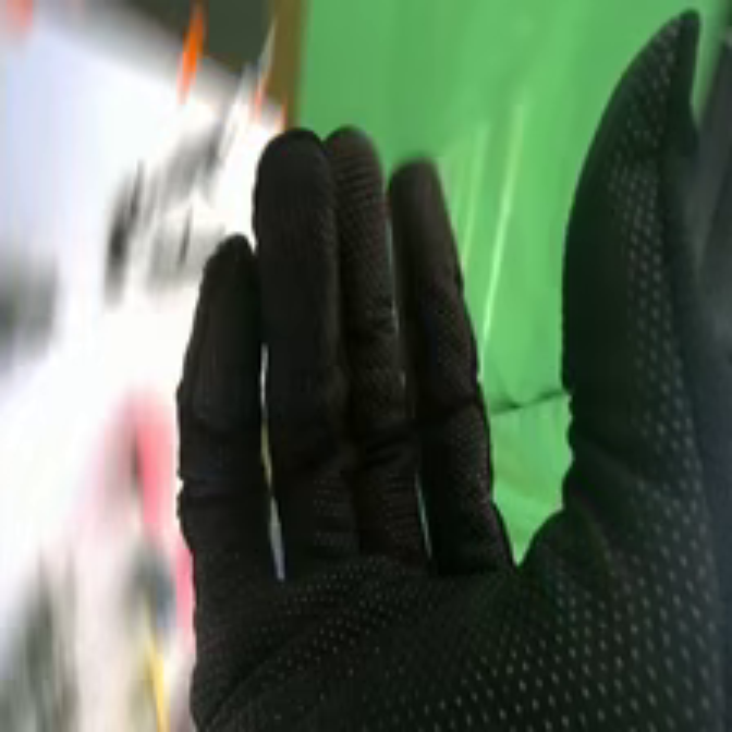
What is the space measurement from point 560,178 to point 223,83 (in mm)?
1297

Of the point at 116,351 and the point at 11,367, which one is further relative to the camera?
the point at 116,351

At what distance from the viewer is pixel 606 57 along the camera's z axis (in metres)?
1.20

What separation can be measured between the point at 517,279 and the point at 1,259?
1406 mm

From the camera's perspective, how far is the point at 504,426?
1.46 meters

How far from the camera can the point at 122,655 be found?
230 millimetres

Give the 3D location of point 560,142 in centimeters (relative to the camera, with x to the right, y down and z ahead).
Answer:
(66.0, -43.1, 126.8)

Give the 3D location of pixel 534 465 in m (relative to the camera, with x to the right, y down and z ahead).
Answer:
(0.669, 0.233, 1.495)

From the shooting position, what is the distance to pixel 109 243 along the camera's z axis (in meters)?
0.19

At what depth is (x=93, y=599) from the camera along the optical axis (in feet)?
0.67

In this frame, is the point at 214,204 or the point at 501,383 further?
the point at 501,383

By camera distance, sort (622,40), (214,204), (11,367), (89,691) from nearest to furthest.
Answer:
1. (11,367)
2. (89,691)
3. (214,204)
4. (622,40)

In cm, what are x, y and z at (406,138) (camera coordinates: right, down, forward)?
(12.7, -42.9, 125.2)

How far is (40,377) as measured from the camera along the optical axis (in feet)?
0.54

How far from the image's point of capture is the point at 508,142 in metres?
1.26

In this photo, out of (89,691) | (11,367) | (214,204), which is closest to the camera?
(11,367)

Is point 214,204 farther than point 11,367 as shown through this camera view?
Yes

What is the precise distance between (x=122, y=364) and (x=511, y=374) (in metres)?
1.39

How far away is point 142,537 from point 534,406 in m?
1.45

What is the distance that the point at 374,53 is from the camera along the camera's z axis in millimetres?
1193

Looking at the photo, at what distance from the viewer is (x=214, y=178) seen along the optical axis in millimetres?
295

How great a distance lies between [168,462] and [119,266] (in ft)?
0.31

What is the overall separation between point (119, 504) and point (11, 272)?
9.9 cm
